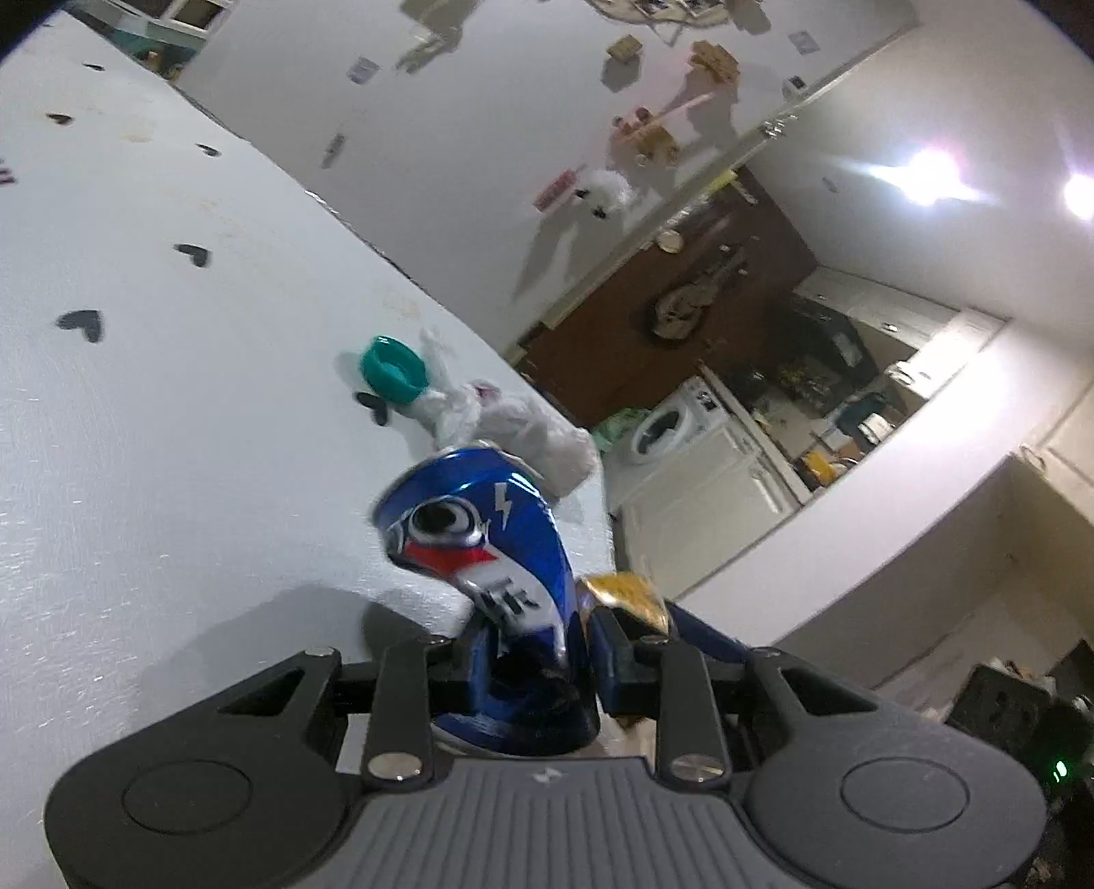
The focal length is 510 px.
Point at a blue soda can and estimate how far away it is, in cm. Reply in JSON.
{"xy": [469, 520], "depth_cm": 14.3}
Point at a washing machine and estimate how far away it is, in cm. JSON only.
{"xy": [689, 412], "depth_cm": 262.8}
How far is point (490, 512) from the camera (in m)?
0.145
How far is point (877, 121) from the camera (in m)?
1.098
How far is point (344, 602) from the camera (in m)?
0.187
